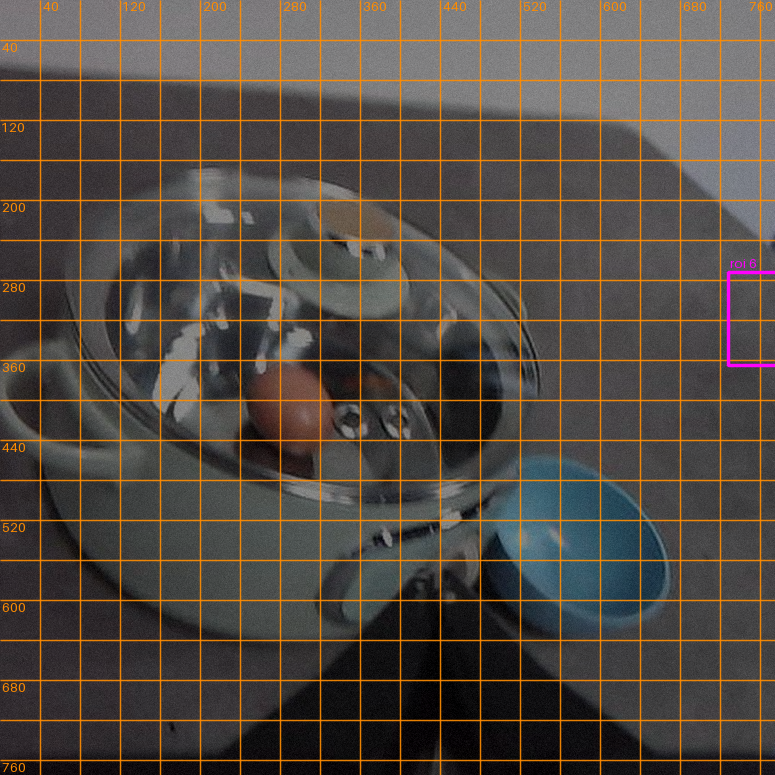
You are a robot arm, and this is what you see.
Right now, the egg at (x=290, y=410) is 321 mm from the gripper tips.
